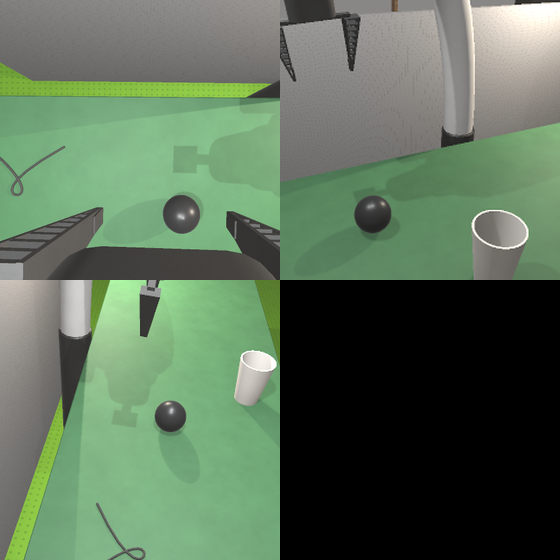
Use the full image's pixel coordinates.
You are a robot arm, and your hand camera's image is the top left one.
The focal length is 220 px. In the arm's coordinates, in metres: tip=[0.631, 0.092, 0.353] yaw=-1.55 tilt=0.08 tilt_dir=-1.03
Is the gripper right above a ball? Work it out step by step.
Ball: at (181, 214)
Spot straight below the gripper: (154, 171)
Gap right in the image ≈ 0.044 m
Gap up in the image ≈ -0.061 m
Image right, in the arm's axes = (cos(yaw), sin(yaw)) = (cos(-1.55), sin(-1.55)) = (0.021, -1.000)
Image up, in the arm's axes = (-sin(yaw), cos(yaw)) = (1.000, 0.021)
Move = gap right × image right + gap up × image up = 0.044 × (0.021, -1.000) + (-0.061) × (1.000, 0.021) = (-0.060, -0.045) m
Goal = tip + move = (0.631, 0.092) + (-0.060, -0.045) = (0.571, 0.047) m
Length of the move = √((-0.060)² + (-0.045)²) = 0.075 m
Lined up (within 0.02 m)? 0.075 ≥ 0.02, so no
